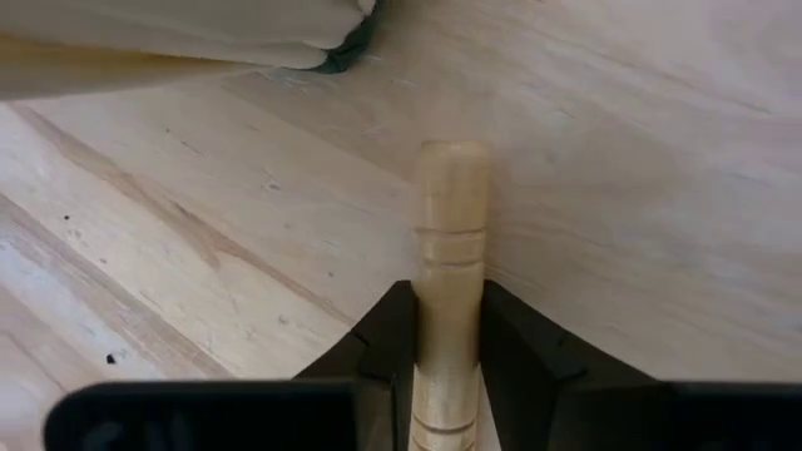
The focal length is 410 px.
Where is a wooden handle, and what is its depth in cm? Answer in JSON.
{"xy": [453, 171], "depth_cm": 8.1}
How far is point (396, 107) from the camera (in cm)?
8.6
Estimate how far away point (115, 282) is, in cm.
11.5
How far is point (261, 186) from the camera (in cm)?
9.8
